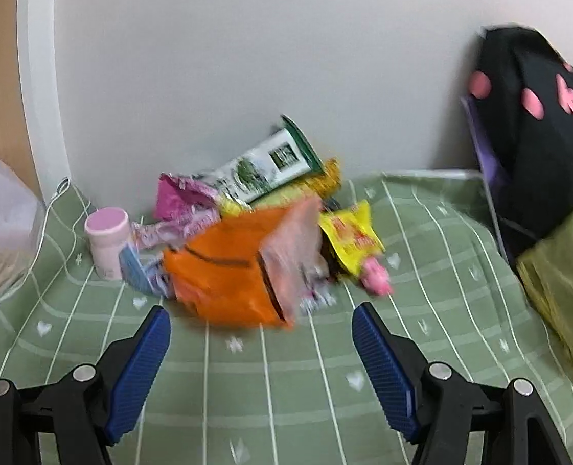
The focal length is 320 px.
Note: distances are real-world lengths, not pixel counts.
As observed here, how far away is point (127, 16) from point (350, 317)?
1.338ft

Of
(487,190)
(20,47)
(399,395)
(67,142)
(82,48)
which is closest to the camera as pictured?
(399,395)

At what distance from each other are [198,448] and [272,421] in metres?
0.06

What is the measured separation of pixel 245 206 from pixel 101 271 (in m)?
0.18

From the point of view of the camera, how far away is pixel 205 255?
10.35 inches

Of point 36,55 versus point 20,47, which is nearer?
point 20,47

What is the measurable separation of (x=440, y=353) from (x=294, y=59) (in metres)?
0.35

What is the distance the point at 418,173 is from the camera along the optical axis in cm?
39.3

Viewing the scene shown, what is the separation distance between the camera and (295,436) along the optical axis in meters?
0.20

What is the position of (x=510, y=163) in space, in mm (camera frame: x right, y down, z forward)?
(309, -94, 343)

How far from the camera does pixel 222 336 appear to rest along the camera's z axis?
26.9 centimetres

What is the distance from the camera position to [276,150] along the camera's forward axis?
35.1cm

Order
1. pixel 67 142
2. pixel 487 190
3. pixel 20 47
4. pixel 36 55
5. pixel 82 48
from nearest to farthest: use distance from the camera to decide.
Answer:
pixel 20 47 < pixel 36 55 < pixel 82 48 < pixel 67 142 < pixel 487 190

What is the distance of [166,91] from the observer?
31.9 centimetres

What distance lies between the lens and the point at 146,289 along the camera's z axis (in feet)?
0.95

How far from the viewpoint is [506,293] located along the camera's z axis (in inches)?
11.90

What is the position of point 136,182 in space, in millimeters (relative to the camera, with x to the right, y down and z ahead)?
(-194, -66, 372)

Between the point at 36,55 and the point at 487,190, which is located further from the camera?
the point at 487,190

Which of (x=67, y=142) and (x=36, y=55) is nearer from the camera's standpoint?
(x=36, y=55)

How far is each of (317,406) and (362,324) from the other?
0.16 metres

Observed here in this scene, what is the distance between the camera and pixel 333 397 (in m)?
0.23

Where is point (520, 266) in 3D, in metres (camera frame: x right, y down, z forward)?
(0.314, 0.043, 0.332)

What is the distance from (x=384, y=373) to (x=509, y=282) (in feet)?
1.09
